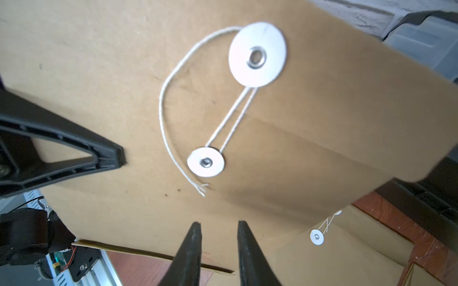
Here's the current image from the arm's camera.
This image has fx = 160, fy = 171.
What's the z-distance of the small disc at (205, 160) from the camera? No need to be exact. Reply in plain English. -> It's 10 cm away.
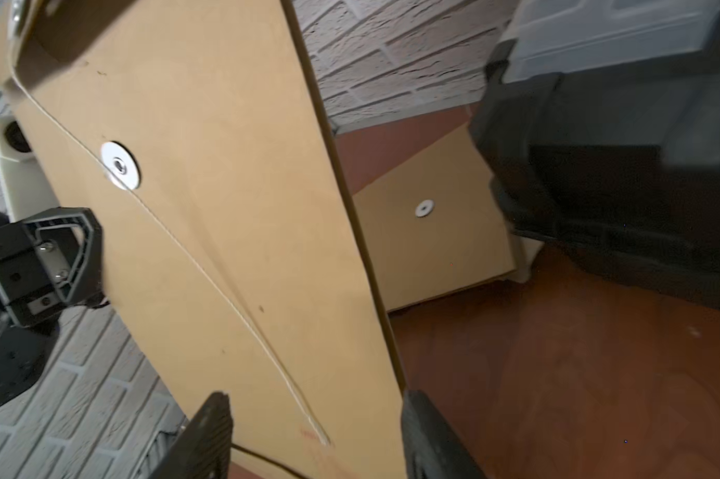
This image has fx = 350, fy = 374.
What's the z-distance of the white disc at (123, 170) from the camera? No need to be exact. Reply in plain English. -> It's 18 cm away.
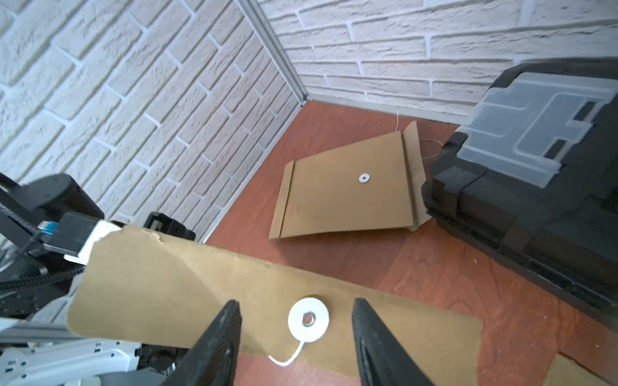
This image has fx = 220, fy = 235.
What's the z-distance of the black toolbox at (520, 190) from the camera? No need to be exact. Reply in plain English. -> It's 21 cm away.
